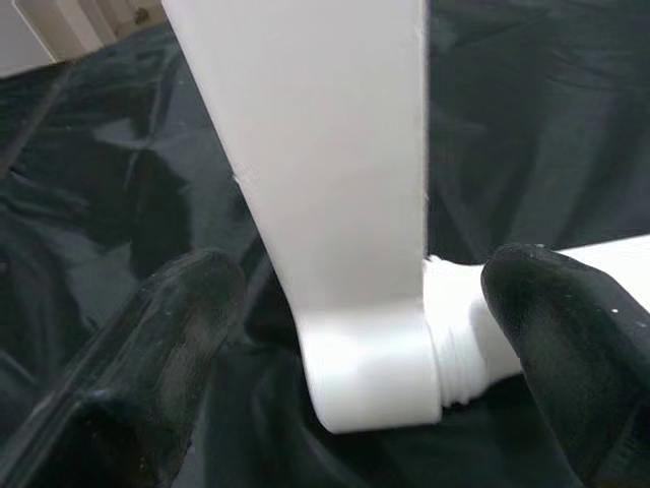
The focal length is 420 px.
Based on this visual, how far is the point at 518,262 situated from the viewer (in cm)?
8.7

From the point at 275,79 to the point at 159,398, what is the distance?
0.176 feet

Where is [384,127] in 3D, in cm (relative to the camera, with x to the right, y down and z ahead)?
(1.0, -2.2, 7.8)

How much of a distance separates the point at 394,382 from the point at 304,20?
9.4 cm

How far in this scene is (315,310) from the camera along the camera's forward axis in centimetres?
11.2

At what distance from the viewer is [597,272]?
0.071 metres

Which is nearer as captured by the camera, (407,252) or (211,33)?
(211,33)

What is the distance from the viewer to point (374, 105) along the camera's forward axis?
0.246ft

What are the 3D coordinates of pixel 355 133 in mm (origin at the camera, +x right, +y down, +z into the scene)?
(5, -21, 78)

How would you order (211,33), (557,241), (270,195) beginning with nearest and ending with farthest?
(211,33) < (270,195) < (557,241)

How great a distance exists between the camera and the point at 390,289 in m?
0.107

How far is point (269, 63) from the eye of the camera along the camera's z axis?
6.6cm

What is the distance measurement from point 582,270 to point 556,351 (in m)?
0.015

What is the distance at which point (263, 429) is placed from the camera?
163mm

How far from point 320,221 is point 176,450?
5.1 cm

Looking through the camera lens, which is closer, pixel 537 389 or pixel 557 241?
pixel 537 389

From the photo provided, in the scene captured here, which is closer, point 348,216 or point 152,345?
point 152,345

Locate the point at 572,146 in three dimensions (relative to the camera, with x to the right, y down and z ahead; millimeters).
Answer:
(155, -63, 260)

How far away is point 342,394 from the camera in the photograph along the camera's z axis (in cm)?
11.9

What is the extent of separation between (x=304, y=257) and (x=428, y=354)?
0.046 metres

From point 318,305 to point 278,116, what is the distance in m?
0.054

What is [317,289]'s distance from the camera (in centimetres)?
10.5

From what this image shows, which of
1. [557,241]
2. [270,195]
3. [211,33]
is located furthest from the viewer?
[557,241]
